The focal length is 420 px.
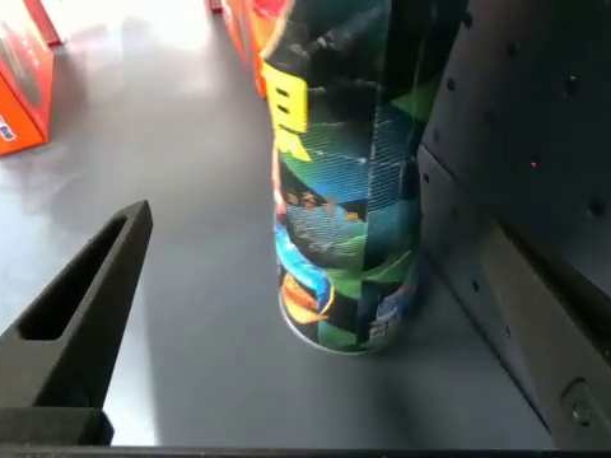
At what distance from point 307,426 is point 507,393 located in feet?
0.293

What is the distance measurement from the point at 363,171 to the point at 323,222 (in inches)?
0.93

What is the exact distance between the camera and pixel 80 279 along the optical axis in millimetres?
88

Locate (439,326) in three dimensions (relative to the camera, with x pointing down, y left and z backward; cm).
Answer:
(4.8, -6.6, -20.9)

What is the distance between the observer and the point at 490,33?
0.466 feet

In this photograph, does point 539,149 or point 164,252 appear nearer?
point 539,149

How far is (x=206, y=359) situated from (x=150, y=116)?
0.228 m

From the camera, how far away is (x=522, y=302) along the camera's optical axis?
0.327 feet

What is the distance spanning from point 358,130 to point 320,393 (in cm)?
13.2

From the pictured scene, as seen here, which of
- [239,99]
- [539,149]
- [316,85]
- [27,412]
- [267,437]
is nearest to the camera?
[27,412]

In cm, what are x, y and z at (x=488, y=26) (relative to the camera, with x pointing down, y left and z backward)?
(-6.8, -6.1, -14.2)

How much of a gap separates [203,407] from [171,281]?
0.078 meters

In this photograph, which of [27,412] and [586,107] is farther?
[586,107]

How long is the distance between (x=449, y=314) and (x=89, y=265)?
0.574ft

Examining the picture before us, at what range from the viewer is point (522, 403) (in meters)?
0.184

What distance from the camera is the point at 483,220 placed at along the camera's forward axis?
0.397 feet

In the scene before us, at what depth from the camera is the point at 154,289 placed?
0.239 metres

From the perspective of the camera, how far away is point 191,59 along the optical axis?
1.337ft

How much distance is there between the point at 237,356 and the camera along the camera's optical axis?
0.209 m

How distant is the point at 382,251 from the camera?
0.472 ft

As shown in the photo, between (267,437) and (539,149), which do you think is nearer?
(539,149)

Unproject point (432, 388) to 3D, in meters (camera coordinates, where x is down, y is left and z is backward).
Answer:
(0.072, -0.057, -0.191)

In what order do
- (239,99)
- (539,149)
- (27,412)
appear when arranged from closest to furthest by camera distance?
1. (27,412)
2. (539,149)
3. (239,99)
